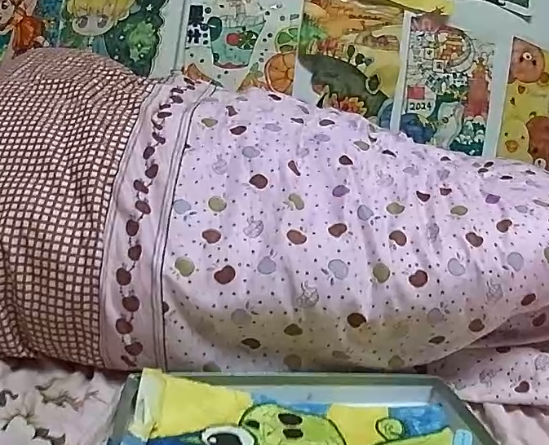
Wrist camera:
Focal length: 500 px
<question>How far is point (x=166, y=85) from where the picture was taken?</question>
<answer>about 661 mm</answer>
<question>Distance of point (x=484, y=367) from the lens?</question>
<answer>about 563 mm</answer>
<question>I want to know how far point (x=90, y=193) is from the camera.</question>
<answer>about 491 mm</answer>
